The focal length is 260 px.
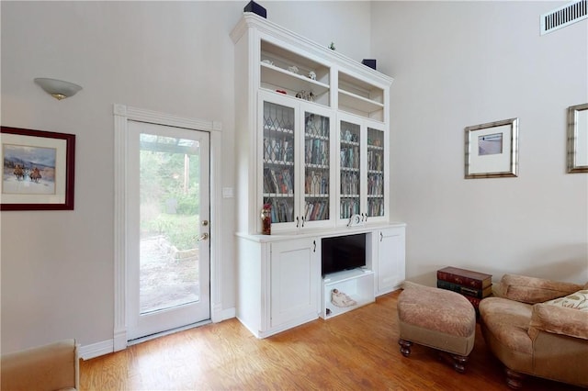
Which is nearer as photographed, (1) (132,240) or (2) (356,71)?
(1) (132,240)

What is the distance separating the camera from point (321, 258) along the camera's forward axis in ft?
8.83

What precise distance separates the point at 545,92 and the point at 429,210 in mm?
1584

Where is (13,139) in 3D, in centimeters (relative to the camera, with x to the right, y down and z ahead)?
(-193, -39, 176)

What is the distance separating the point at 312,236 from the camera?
256 cm

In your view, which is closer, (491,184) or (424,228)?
(491,184)

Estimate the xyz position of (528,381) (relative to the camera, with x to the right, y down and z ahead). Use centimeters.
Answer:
(161, 127, 175)

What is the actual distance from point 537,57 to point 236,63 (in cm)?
295

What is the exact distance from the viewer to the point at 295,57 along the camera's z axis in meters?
2.85

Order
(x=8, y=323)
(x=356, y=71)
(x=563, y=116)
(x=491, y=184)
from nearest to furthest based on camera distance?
(x=8, y=323), (x=563, y=116), (x=491, y=184), (x=356, y=71)

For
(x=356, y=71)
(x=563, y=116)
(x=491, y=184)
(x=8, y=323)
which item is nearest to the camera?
(x=8, y=323)

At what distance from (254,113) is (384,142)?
2.04 metres

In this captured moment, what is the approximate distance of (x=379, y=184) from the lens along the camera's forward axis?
3598 millimetres

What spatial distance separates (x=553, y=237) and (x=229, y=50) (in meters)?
3.65

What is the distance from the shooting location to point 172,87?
2377mm

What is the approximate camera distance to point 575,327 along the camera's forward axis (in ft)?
4.75

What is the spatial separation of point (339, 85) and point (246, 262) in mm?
2626

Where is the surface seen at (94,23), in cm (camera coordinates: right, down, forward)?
(-160, -138, 204)

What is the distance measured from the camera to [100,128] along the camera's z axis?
2.06m

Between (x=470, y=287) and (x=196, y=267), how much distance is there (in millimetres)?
2746

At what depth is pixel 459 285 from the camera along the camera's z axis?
8.64 ft

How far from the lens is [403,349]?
6.68 feet

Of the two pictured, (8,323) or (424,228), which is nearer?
(8,323)
